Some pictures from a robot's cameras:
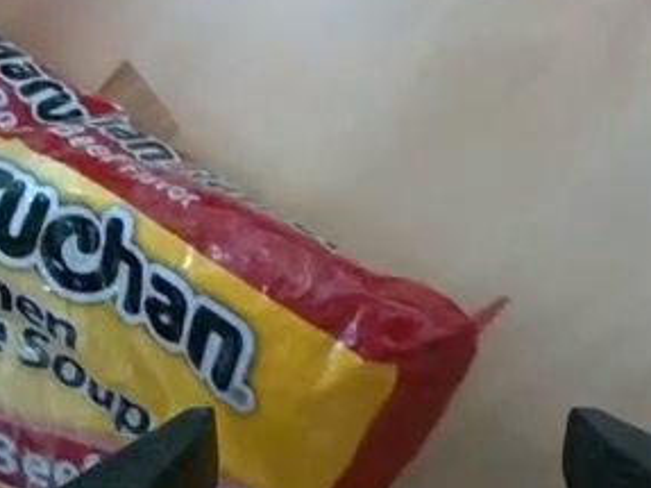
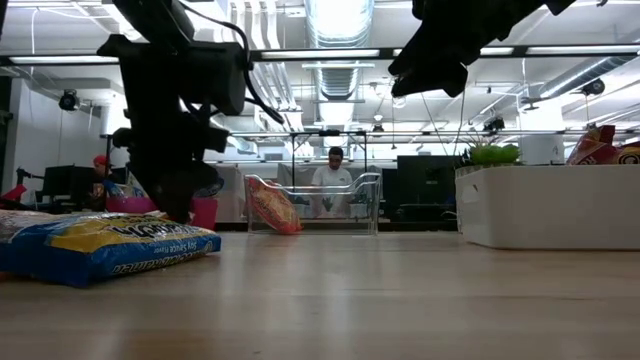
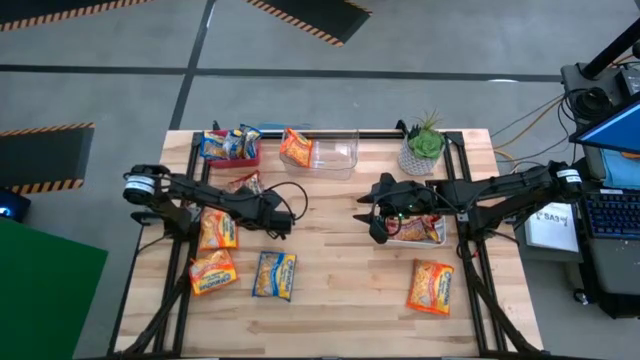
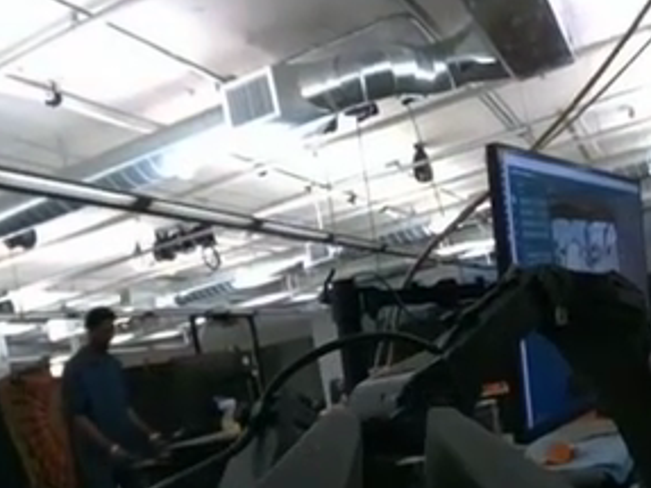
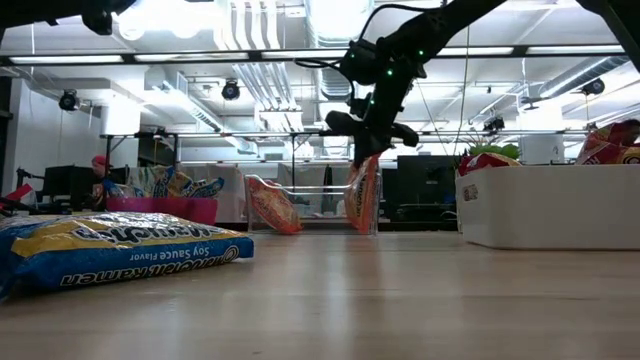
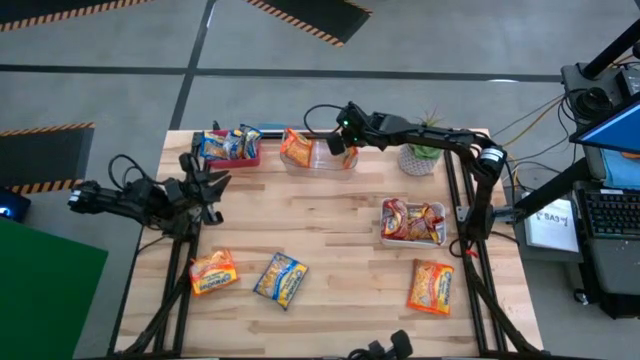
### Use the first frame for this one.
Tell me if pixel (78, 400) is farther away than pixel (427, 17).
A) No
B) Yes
A

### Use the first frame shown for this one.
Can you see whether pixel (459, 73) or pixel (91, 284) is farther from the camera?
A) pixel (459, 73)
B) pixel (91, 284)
A

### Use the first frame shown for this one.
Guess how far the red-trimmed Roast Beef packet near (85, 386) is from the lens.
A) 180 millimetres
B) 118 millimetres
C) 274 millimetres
B

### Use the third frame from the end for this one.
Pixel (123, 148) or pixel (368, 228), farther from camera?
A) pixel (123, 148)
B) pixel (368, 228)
B

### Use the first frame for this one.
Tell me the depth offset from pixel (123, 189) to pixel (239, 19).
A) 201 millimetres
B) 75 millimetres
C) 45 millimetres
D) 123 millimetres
C

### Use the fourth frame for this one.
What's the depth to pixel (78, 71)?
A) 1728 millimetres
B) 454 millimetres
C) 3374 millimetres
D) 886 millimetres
C

